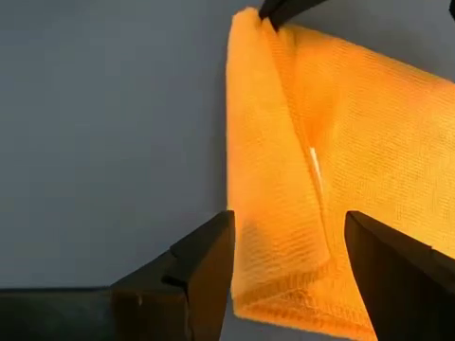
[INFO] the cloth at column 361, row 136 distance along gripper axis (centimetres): 7
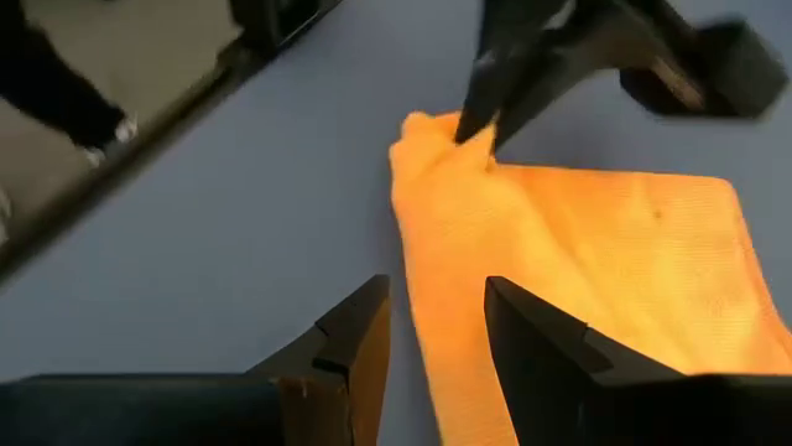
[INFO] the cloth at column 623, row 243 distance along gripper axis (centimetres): 9
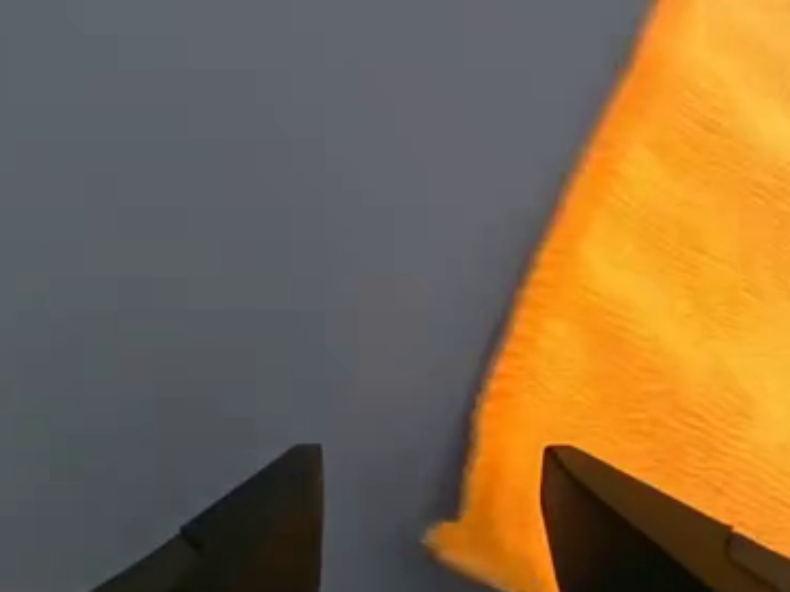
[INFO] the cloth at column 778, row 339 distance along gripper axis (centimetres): 3
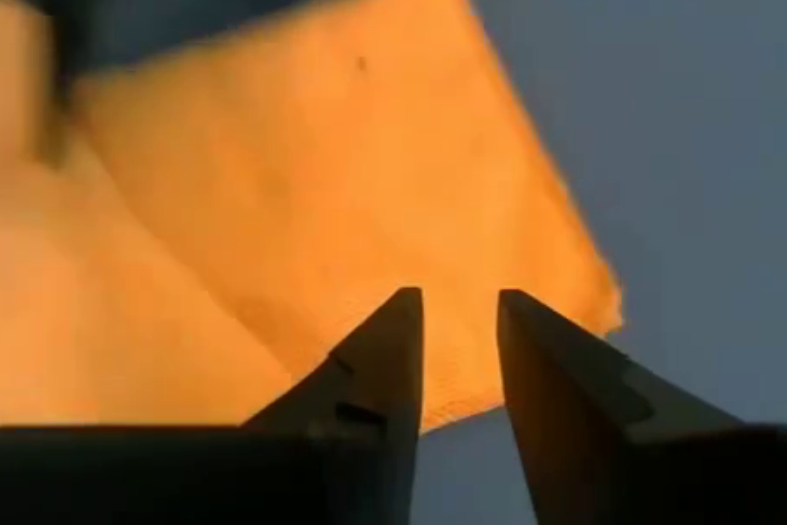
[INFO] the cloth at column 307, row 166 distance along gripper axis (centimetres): 9
